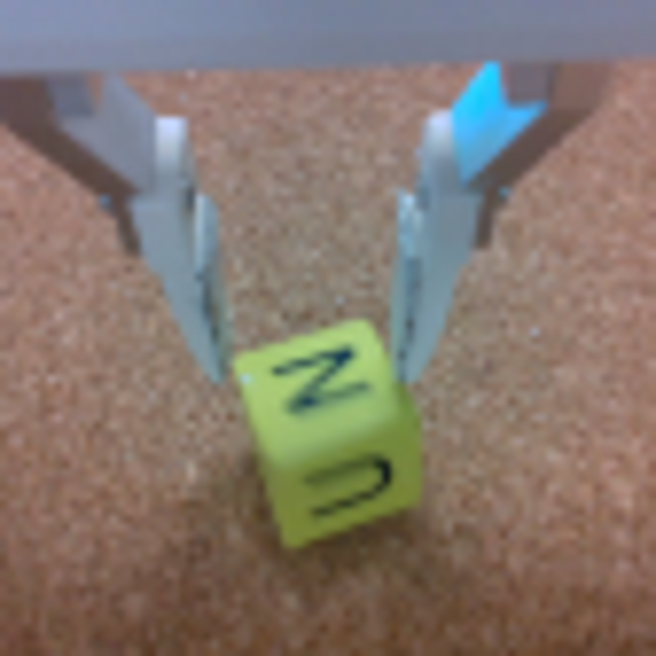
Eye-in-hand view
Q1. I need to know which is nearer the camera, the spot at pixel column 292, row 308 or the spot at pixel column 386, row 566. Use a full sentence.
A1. In the comparison between the spot at pixel column 292, row 308 and the spot at pixel column 386, row 566, the closer to the camera is the spot at pixel column 386, row 566.

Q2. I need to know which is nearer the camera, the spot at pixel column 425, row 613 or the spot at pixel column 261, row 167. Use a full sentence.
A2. In the comparison between the spot at pixel column 425, row 613 and the spot at pixel column 261, row 167, the closer to the camera is the spot at pixel column 425, row 613.

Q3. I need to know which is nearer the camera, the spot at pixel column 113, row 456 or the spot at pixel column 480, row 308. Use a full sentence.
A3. In the comparison between the spot at pixel column 113, row 456 and the spot at pixel column 480, row 308, the closer to the camera is the spot at pixel column 113, row 456.

